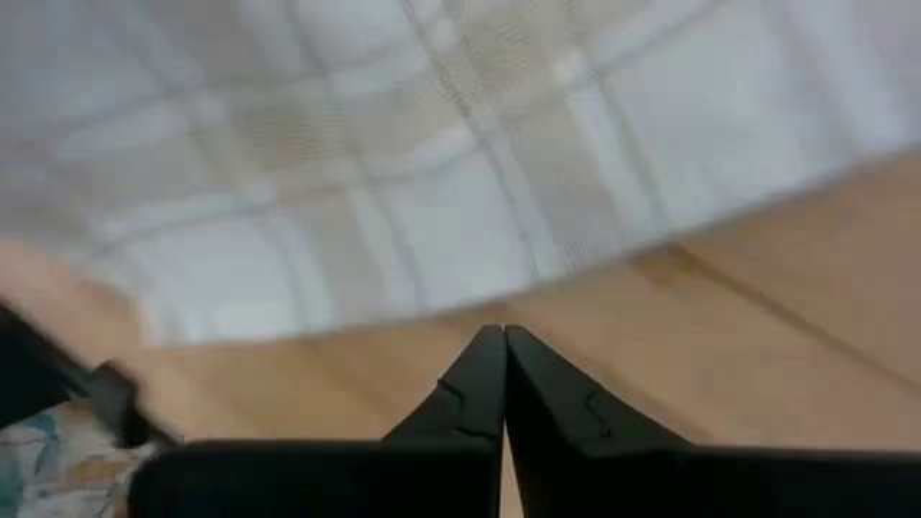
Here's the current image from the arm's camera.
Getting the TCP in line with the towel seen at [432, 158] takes 0.02 meters to the left and 0.03 meters up.
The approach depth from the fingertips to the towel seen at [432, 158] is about 0.06 meters.
